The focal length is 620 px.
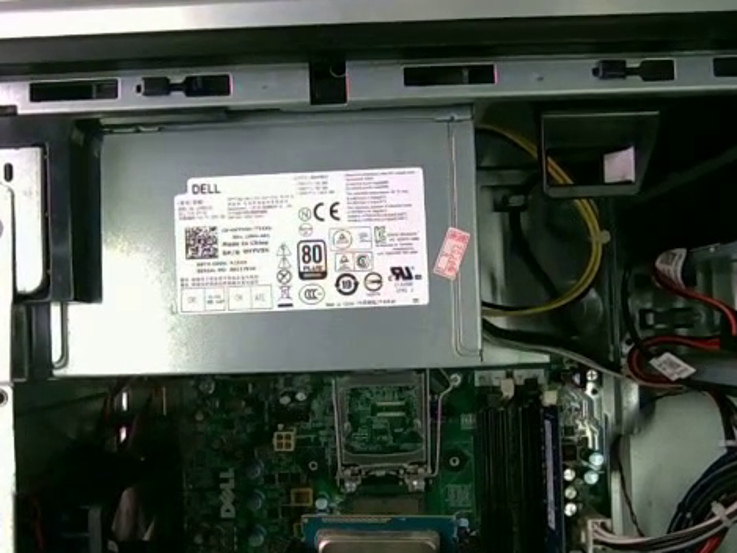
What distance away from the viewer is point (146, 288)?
190 mm

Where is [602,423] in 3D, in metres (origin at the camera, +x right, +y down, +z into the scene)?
(0.125, 0.079, 0.331)

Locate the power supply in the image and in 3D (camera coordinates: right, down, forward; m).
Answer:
[280, 184], at (-0.027, -0.028, 0.194)

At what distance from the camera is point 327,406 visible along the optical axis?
32.7cm

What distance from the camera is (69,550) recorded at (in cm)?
18.4

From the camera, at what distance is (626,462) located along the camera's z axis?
1.107 feet

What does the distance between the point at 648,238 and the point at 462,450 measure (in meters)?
0.143

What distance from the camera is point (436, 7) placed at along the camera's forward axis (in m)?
0.368

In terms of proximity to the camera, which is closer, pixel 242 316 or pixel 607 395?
pixel 242 316

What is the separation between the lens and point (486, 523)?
1.051 feet

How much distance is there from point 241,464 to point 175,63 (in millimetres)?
213

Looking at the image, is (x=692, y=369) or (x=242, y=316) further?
(x=692, y=369)

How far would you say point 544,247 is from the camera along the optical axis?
0.349 m

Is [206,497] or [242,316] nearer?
[242,316]

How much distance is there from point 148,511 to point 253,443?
83mm

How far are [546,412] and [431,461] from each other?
6.4cm

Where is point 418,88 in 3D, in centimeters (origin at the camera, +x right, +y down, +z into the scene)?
(1.5, -5.5, 18.8)

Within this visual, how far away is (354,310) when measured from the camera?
19.1 cm
